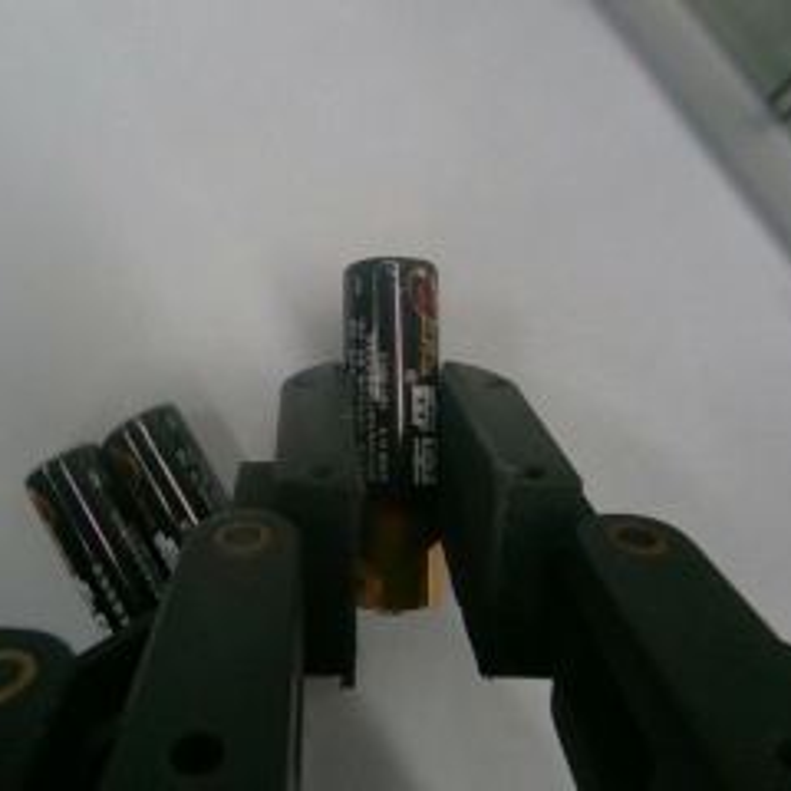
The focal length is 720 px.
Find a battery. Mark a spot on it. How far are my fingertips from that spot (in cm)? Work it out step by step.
Where the fingertips would meet: at (381, 436), depth ≈ 11.2 cm
Battery: at (169, 489), depth ≈ 11.3 cm
Forward = object depth - fingertip depth = 11.3 - 11.2 = 0.1 cm
Right of the fingertips ≈ -3.3 cm
Down from the fingertips ≈ 0.8 cm
Total distance = sqrt(forward^2 + right^2 + down^2) = sqrt(0.1^2 + (-3.3)^2 + 0.8^2) = 3.4 cm
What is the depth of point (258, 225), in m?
0.13
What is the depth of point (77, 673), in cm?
6.0
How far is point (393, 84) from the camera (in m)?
0.14
